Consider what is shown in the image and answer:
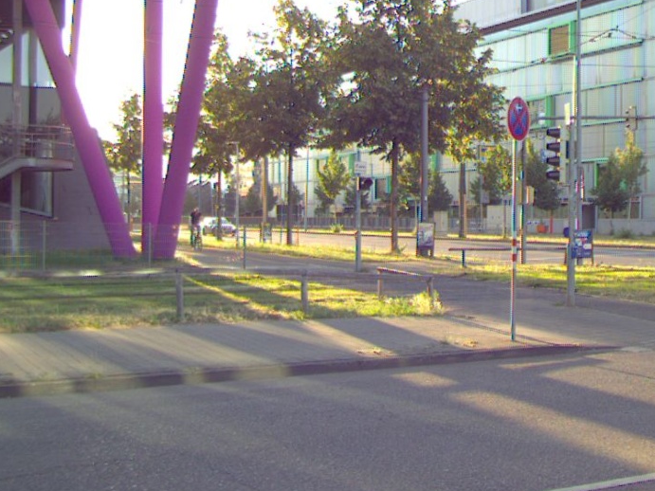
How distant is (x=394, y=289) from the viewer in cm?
1978

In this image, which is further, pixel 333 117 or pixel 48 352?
pixel 333 117

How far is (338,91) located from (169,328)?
1133 inches

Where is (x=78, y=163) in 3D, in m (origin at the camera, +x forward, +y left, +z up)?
(38.06, 9.89, 3.16)

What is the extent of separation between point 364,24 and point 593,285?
18658mm

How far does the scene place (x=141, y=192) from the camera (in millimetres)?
31924

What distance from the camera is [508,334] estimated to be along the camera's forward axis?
12.6 meters

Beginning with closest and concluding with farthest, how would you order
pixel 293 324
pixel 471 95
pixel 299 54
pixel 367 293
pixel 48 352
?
pixel 48 352
pixel 293 324
pixel 367 293
pixel 471 95
pixel 299 54

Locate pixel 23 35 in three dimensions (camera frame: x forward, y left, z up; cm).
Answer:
(3513, 1115, 745)

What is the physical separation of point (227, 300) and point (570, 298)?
6657 millimetres

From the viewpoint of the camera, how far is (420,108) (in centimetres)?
3531

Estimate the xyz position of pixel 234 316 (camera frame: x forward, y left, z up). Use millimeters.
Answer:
(13690, 1324, -973)

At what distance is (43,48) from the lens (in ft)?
99.6

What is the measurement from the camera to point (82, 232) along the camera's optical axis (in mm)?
35321

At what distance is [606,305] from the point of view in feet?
55.7

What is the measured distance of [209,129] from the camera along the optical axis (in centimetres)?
5455

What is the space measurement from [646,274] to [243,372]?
15.5 m

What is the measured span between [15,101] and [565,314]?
22524mm

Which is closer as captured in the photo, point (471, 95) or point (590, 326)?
point (590, 326)

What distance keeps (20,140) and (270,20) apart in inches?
732

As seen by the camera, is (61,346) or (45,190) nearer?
(61,346)

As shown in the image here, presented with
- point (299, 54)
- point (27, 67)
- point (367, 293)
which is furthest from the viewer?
point (299, 54)

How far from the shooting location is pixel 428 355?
11.3m
